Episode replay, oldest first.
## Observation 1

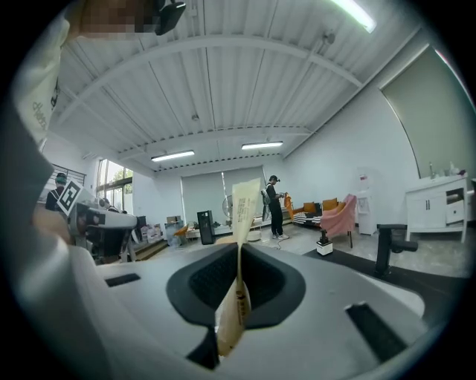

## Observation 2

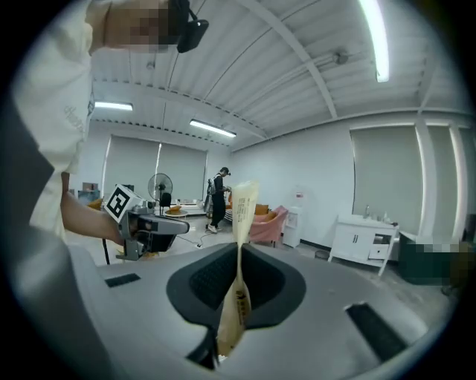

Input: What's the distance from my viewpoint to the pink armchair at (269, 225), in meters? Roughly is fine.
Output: 1.9
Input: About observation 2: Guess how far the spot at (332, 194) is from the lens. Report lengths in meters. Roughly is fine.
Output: 1.9
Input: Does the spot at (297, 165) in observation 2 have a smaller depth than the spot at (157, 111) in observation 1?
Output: no
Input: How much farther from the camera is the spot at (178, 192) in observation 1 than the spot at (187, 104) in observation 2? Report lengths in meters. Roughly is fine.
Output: 2.5
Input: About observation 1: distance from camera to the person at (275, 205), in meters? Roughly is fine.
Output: 2.9
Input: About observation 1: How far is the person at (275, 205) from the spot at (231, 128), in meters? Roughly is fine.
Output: 2.3
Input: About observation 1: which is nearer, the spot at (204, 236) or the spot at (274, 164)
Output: spot at (204, 236)
